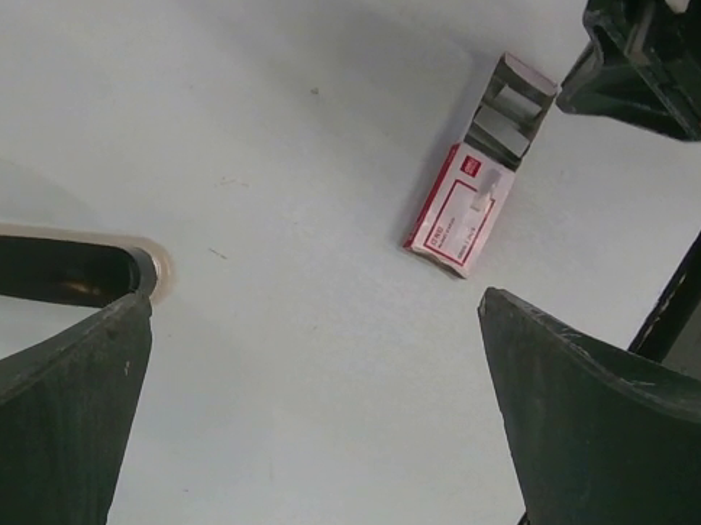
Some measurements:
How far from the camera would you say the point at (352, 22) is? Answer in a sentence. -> The point at (352, 22) has a depth from the camera of 314 mm.
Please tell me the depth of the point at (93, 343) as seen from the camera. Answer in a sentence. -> The point at (93, 343) sits 109 mm from the camera.
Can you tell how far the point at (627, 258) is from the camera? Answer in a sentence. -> Measured from the camera, the point at (627, 258) is 355 mm away.
